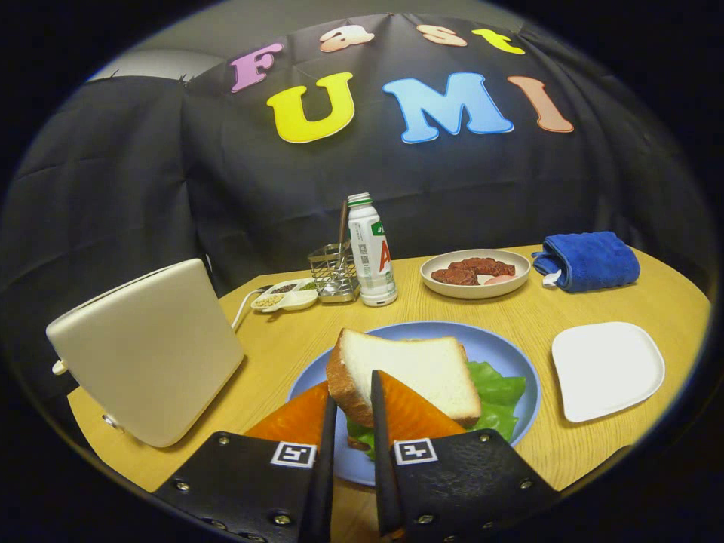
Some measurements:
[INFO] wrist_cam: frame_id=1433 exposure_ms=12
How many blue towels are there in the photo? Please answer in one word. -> One
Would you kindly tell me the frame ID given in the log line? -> The frame ID in the log line is 1433.
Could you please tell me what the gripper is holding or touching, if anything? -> The gripper's orange fingers appear to be at the slice of bread on top of the sandwich.
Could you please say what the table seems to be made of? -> The table seems to be made of light-coloured wood.
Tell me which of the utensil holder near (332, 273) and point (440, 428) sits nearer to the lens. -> point (440, 428)
